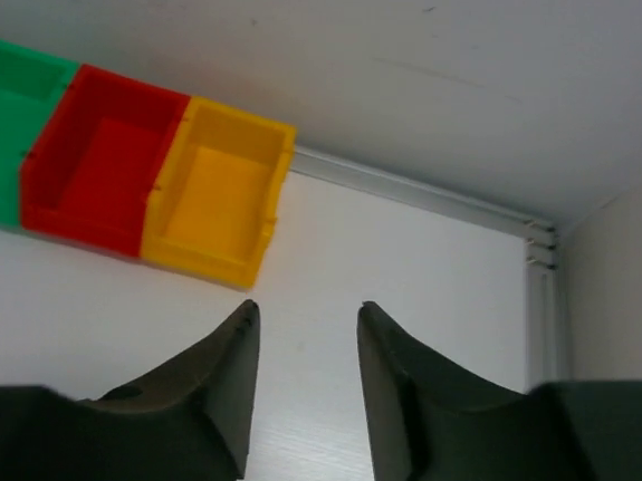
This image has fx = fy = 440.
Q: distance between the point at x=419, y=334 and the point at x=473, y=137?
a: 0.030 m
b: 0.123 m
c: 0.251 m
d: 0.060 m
c: 0.251 m
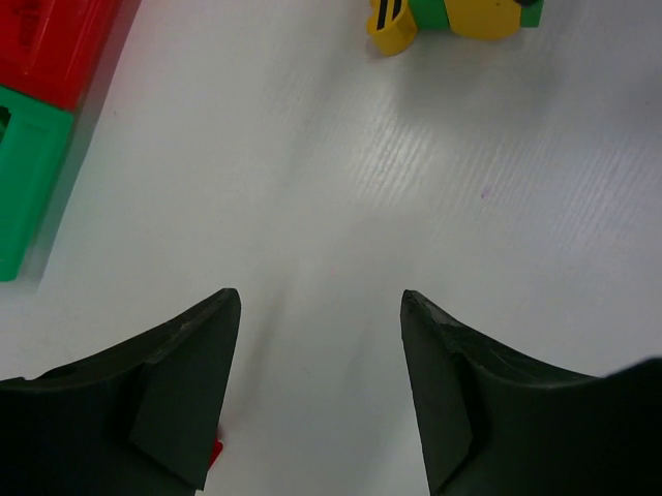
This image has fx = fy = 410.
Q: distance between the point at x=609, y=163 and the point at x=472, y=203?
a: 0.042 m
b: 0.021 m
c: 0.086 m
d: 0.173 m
c: 0.086 m
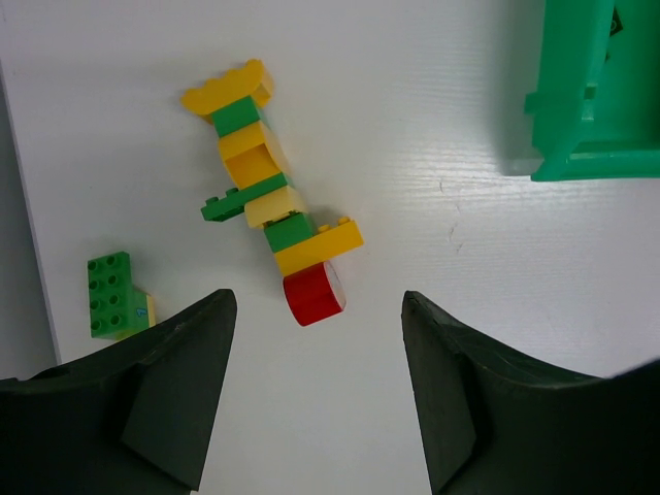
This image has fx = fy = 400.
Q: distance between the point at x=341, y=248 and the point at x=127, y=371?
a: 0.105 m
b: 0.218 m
b: 0.218 m
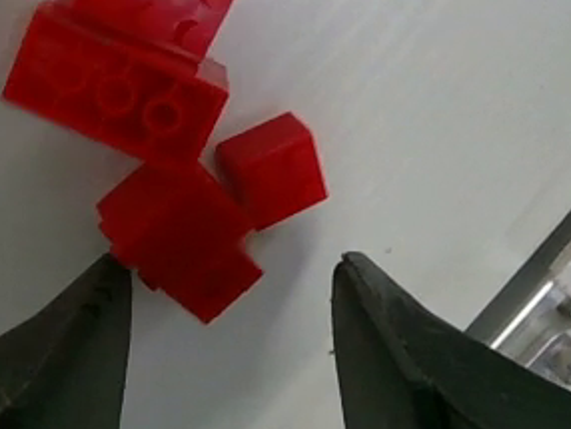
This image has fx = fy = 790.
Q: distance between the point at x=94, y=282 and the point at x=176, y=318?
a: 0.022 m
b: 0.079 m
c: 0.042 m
c: 0.042 m
